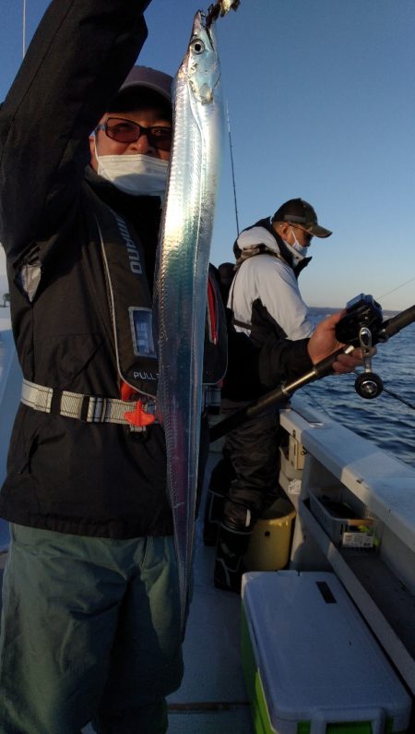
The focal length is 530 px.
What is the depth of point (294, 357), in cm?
123.4
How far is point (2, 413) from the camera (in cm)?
182.5
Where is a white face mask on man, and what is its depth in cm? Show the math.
Position in the image: (135, 173)
Edges: (97, 162), (166, 182)
Apparent size = sqrt((166 - 97)^2 + (182 - 162)^2) = 72 px
Actual size ≈ 12.6 cm
Distance = focal length * actual size / apparent size = 530 * 12.6 / 72 = 92.8 cm
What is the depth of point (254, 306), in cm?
185.3
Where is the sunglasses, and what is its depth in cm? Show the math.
Position in the image: (136, 132)
Edges: (97, 126), (171, 139)
Apparent size = sqrt((171 - 97)^2 + (139 - 126)^2) = 75 px
Actual size ≈ 13.4 cm
Distance = focal length * actual size / apparent size = 530 * 13.4 / 75 = 94.7 cm
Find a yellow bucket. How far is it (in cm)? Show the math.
Position in the image: (271, 538)
Edges: (259, 570), (286, 499)
Apparent size = sqrt((286 - 259)^2 + (570 - 499)^2) = 76 px
Actual size ≈ 24.8 cm
Distance = focal length * actual size / apparent size = 530 * 24.8 / 76 = 172.9 cm
